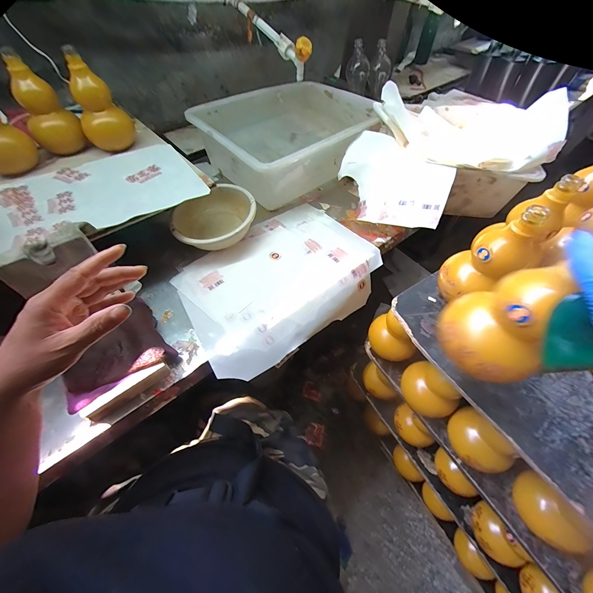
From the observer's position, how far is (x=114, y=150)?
2.095 feet

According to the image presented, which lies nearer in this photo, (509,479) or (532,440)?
(532,440)

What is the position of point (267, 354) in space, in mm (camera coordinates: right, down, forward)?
(-53, 108, 495)

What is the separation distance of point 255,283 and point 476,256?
15.62 inches

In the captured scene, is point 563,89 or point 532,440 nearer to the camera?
point 532,440

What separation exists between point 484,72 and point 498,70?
0.051m

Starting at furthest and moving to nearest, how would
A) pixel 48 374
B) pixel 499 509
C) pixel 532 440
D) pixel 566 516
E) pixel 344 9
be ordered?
pixel 344 9, pixel 499 509, pixel 566 516, pixel 532 440, pixel 48 374

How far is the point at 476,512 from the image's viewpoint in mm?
566

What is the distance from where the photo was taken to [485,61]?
3.287 ft

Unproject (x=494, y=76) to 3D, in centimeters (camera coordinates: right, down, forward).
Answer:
(73.4, -81.6, 99.5)

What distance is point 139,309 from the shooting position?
17.74 inches

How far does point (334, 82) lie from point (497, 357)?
128.6 cm

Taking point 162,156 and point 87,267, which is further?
point 162,156

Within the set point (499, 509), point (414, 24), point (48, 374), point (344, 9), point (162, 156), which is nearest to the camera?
point (48, 374)

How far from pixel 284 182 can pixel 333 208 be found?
0.514ft

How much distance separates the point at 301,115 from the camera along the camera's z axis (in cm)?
83.6

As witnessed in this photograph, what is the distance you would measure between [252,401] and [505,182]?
0.719 metres

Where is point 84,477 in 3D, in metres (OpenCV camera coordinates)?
(-0.329, 0.281, 0.416)

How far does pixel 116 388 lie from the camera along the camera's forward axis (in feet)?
1.292

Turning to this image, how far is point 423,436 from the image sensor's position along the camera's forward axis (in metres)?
0.626

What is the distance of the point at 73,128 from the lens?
0.558 m

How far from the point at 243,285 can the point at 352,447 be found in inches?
27.71

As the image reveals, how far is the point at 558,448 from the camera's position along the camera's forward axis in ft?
1.101
